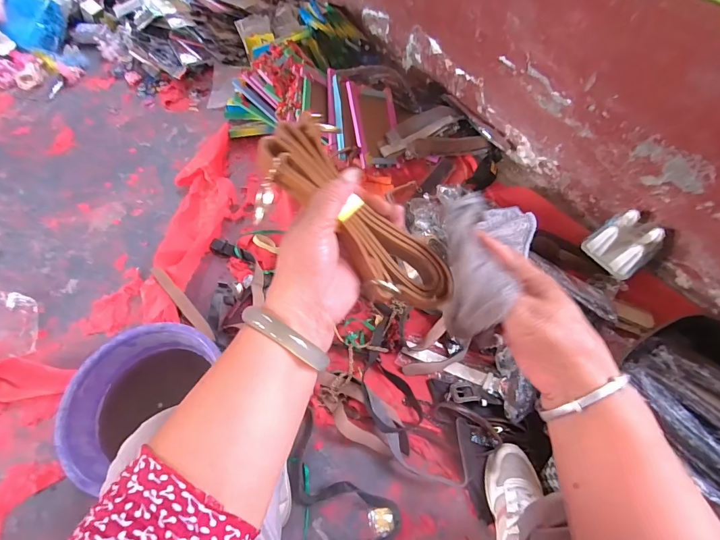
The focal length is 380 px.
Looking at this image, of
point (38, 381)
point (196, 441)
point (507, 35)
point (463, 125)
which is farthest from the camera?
point (463, 125)

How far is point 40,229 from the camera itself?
3.290 ft

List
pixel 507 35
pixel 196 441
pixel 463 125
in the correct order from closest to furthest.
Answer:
1. pixel 196 441
2. pixel 507 35
3. pixel 463 125

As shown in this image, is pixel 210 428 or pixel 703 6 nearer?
pixel 210 428

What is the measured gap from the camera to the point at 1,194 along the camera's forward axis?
1.075m

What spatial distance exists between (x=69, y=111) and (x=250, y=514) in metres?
1.469

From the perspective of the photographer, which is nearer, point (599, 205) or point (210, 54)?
point (599, 205)

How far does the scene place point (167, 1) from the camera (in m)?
1.235

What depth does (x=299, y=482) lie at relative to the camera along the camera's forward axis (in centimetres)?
70.2

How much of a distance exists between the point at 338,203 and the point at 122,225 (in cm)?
93.4

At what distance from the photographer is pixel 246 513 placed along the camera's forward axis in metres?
0.248

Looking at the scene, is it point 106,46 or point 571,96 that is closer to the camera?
point 571,96

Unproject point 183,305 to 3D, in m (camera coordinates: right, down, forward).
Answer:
(-0.390, 0.078, 0.840)

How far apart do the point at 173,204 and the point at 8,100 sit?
2.492 ft

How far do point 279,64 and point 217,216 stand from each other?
18.43 inches

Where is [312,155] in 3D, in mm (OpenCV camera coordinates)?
(-38, -90, 299)

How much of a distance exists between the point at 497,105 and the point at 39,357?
1275 mm

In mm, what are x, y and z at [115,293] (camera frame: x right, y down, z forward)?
(-576, 55, 896)

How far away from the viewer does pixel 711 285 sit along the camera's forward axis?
84.5cm

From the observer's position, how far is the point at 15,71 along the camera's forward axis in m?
1.251

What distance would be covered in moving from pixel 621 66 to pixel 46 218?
143.2cm

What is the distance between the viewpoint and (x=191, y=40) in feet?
4.051

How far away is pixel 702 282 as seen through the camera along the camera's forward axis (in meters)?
0.857
